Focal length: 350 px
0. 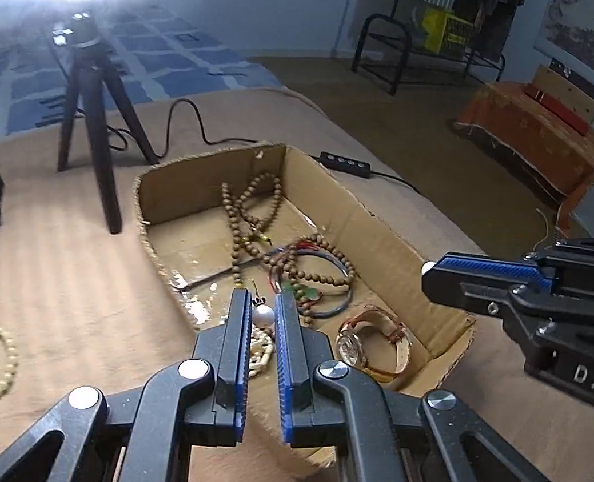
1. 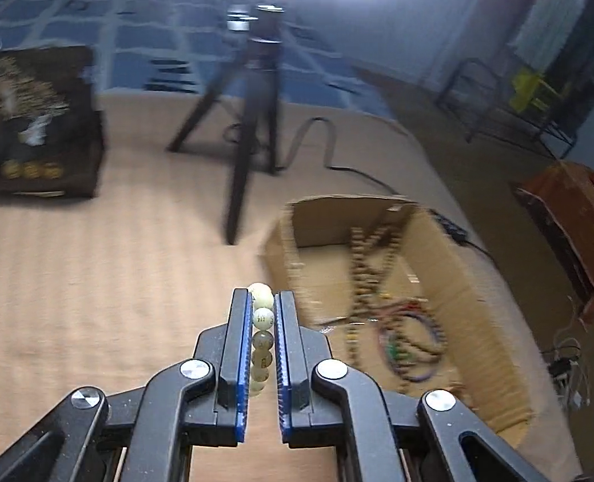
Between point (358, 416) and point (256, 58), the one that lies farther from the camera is point (256, 58).
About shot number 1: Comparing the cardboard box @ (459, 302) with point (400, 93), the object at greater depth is point (400, 93).
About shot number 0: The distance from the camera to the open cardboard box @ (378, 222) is 0.300 m.
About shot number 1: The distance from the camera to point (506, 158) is 1.788 m.
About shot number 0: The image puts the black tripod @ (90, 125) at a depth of 0.261 m.
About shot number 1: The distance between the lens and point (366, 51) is 1.701 m.
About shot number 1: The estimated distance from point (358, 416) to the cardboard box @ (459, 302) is 0.291 m.
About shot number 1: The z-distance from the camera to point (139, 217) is 0.291 m.
